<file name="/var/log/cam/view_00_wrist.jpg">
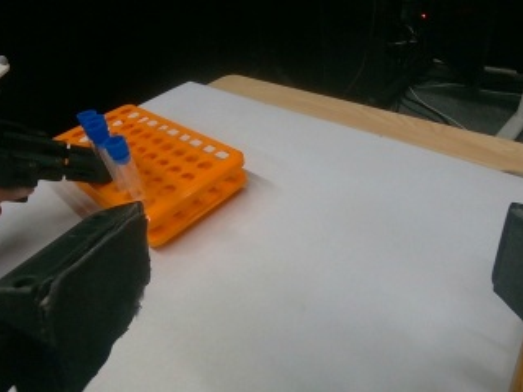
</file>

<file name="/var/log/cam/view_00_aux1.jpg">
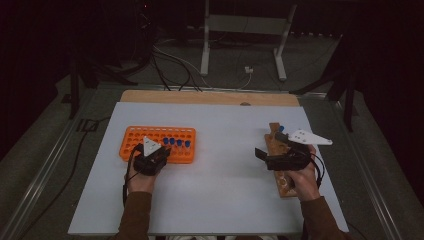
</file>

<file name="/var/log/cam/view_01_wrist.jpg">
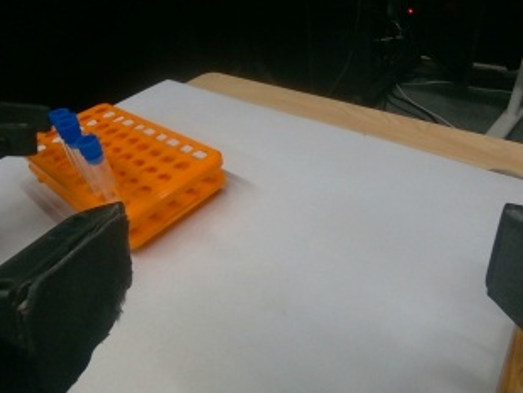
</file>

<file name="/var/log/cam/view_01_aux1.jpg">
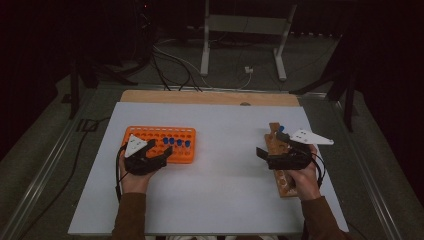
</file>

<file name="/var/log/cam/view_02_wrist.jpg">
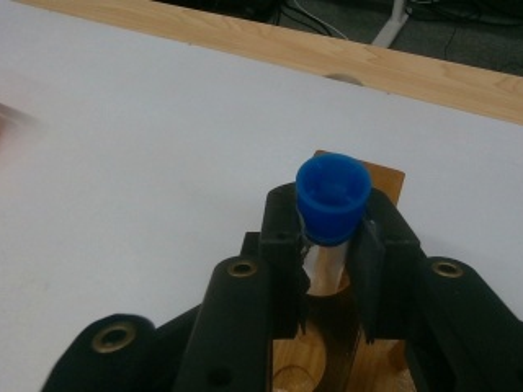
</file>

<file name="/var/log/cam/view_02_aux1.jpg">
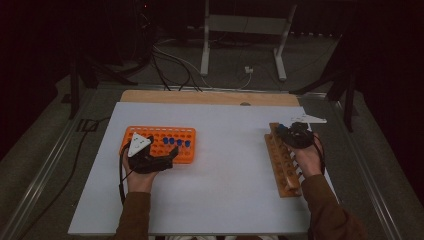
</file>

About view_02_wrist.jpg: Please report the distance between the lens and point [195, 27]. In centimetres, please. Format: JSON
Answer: {"estimate_cm": 41.5}
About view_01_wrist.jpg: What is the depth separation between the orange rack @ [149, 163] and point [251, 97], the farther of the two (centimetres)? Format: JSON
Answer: {"estimate_cm": 23.9}
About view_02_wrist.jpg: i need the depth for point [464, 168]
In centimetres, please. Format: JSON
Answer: {"estimate_cm": 22.8}
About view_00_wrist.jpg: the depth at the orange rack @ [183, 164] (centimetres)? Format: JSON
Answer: {"estimate_cm": 36.2}
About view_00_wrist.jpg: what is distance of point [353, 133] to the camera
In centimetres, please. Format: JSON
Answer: {"estimate_cm": 44.4}
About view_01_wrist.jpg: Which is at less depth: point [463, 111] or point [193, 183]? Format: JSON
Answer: {"estimate": "point [193, 183]"}
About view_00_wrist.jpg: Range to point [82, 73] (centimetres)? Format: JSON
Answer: {"estimate_cm": 105.7}
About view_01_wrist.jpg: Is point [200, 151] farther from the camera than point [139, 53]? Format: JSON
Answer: {"estimate": false}
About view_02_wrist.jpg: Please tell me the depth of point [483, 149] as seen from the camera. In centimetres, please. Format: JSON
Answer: {"estimate_cm": 23.7}
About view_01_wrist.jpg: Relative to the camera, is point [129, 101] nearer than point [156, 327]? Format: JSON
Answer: {"estimate": false}
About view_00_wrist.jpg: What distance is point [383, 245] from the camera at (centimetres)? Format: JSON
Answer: {"estimate_cm": 29.8}
